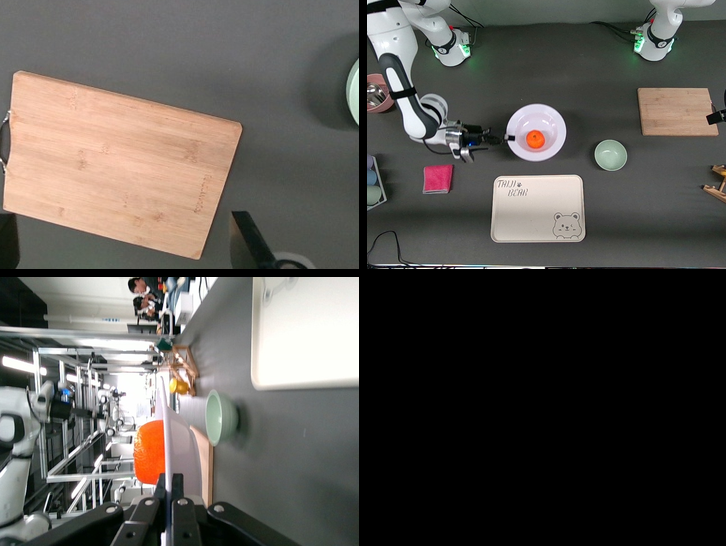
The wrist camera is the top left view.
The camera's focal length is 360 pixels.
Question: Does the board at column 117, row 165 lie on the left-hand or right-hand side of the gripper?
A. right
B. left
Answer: B

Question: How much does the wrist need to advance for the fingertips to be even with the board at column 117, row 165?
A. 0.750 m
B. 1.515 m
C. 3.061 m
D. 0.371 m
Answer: D

